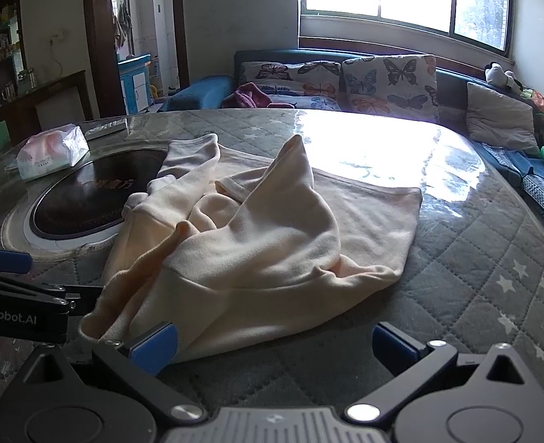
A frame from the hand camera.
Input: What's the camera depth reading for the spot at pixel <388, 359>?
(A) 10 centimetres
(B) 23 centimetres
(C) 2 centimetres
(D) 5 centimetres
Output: A
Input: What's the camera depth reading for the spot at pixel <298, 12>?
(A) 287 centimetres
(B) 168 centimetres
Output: B
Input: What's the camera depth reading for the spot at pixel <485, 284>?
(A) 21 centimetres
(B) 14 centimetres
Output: A
